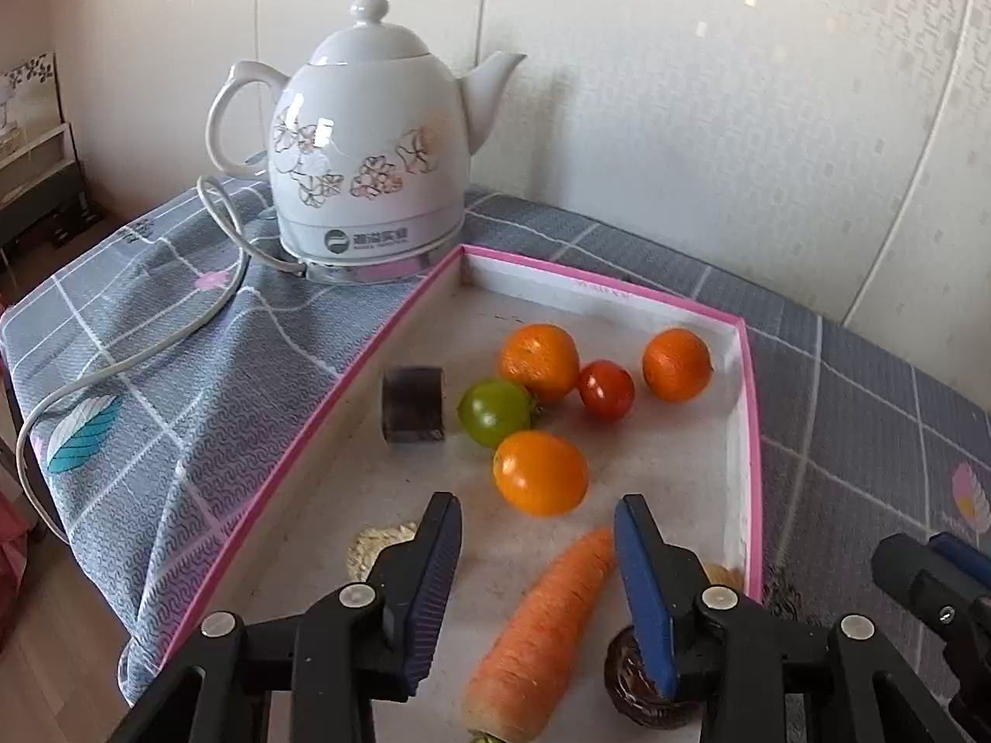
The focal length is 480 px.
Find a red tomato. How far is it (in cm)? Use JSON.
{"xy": [606, 387], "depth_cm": 22.7}
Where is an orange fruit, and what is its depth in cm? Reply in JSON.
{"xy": [541, 475], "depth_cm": 17.2}
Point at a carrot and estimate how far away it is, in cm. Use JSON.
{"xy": [520, 680], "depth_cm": 12.3}
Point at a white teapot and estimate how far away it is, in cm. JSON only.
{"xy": [374, 132], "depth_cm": 24.7}
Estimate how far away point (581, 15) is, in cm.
30.7
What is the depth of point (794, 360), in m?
0.30
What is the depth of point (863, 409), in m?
0.28
